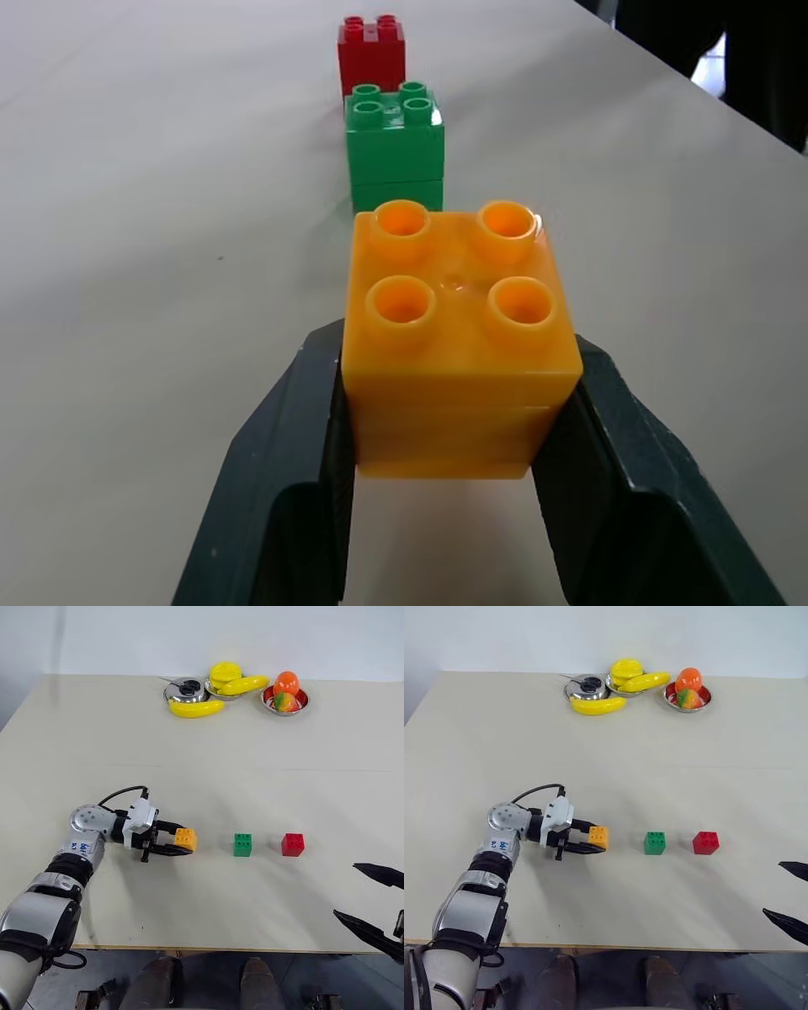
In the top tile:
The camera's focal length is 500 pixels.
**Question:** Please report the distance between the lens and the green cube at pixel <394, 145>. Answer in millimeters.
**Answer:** 169 millimeters.

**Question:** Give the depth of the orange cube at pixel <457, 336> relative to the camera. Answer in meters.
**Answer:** 0.070 meters.

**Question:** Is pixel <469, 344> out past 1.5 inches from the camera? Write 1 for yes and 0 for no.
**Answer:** 1

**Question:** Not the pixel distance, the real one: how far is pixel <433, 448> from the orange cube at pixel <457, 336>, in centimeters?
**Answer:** 2.2 centimeters.

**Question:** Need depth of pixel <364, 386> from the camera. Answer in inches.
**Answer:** 2.7 inches.

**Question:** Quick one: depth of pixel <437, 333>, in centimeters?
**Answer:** 7.1 centimeters.

